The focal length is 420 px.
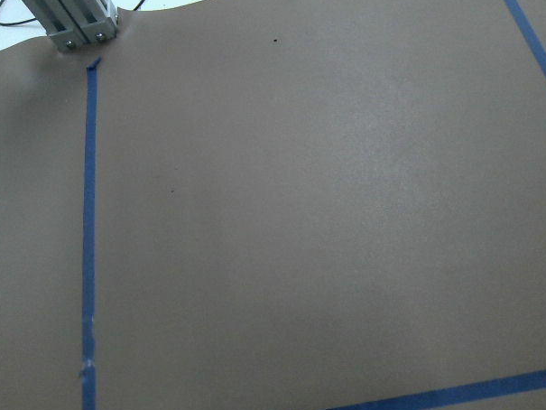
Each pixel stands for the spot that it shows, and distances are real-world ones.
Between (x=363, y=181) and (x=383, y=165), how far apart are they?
0.070 ft

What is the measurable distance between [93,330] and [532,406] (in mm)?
298

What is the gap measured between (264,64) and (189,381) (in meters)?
0.278

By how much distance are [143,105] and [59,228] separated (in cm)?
13.4

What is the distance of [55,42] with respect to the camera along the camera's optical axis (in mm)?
419

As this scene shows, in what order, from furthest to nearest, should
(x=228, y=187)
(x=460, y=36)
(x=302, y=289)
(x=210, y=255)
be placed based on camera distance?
(x=460, y=36)
(x=228, y=187)
(x=210, y=255)
(x=302, y=289)

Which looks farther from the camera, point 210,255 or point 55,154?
point 55,154

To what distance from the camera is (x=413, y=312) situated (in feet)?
0.932

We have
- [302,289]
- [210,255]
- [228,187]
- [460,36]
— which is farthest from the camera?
[460,36]

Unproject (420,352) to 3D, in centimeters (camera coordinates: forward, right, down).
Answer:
(27.3, 9.6, 9.6)

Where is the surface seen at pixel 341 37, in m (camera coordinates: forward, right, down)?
(0.391, 0.064, -0.157)

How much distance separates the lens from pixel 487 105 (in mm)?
340

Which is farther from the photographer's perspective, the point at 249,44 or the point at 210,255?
the point at 249,44

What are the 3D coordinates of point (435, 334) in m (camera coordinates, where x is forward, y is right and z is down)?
(0.276, 0.107, 0.085)

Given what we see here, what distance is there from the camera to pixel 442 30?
37.7cm

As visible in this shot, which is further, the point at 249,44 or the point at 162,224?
the point at 249,44

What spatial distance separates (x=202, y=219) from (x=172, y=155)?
70 millimetres

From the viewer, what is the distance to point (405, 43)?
377 mm

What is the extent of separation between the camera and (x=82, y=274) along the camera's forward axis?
0.331 metres

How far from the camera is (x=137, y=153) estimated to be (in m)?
0.371

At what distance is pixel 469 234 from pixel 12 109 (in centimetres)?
43.2

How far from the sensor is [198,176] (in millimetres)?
352

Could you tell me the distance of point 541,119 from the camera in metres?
0.328
